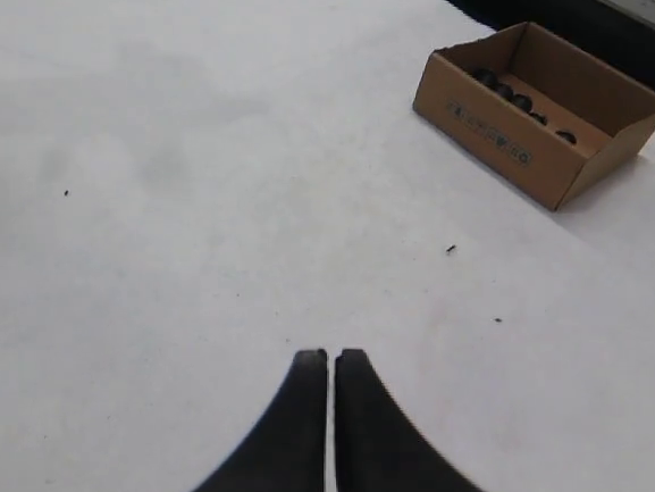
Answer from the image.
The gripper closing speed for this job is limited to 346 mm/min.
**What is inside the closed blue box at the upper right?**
The box is brown and open; it holds dark, rounded objects.

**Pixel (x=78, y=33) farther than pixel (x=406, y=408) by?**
15.6 cm

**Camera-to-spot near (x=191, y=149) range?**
37.0 cm

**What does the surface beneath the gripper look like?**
A pale, whitish surface with scattered dark specks.

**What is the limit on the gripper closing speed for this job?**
346 mm/min.

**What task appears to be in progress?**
Unclear; possibly handling the items in the cardboard box.

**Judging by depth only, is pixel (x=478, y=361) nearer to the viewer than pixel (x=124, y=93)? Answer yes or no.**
yes

